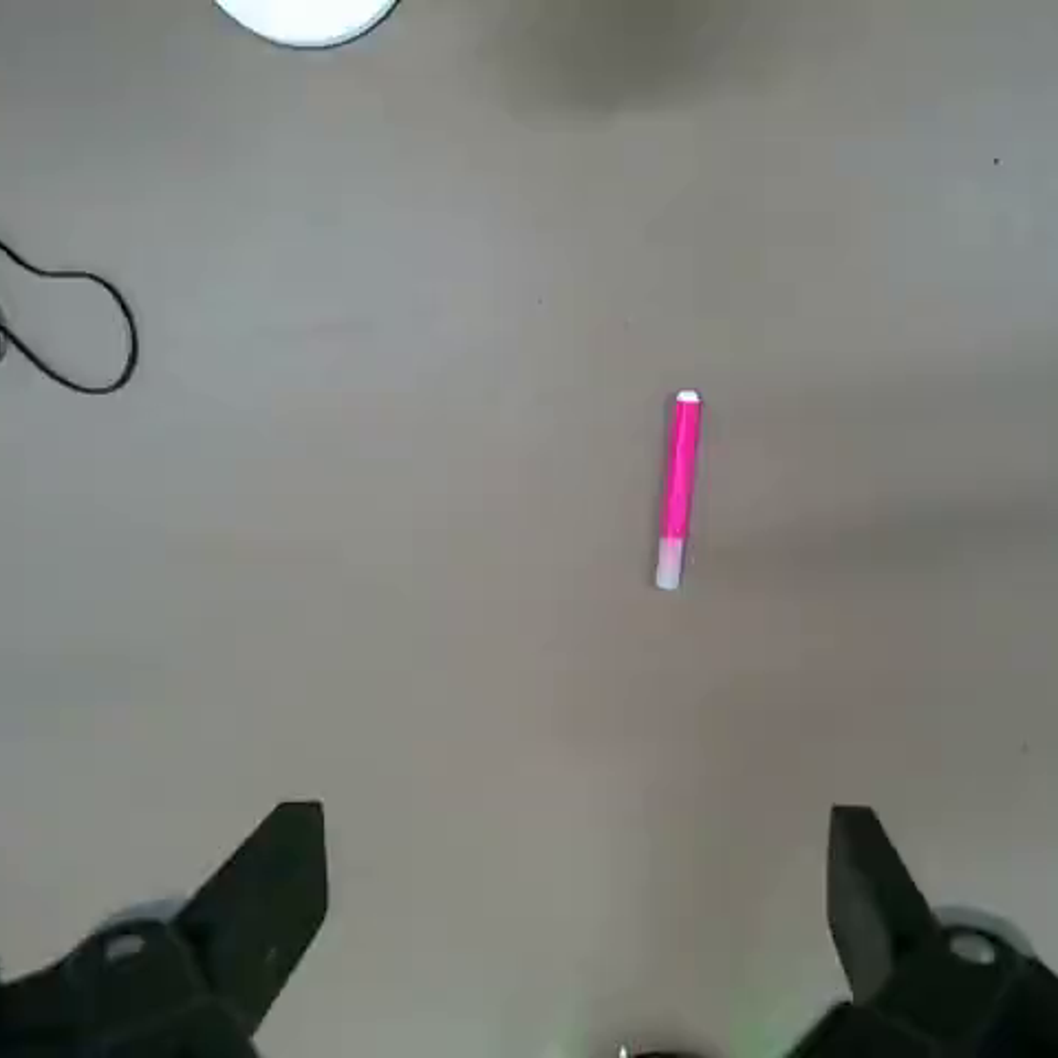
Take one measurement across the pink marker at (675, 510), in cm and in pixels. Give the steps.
True span ≈ 13.2 cm
Endpoints: (667, 589), (689, 390)
Apparent span = √((689 − 667)² + (589 − 390)²) = 200 px
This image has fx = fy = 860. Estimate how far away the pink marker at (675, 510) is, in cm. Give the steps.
Distance from the camera = focal length × true span / apparent span = 860 × 13.2 / 200 = 56.8 cm
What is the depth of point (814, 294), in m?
0.547
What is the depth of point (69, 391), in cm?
55.6
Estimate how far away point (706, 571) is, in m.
0.586
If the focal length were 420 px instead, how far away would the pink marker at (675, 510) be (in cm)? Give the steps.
Distance from the camera = focal length × true span / apparent span = 420 × 13.2 / 200 = 27.7 cm
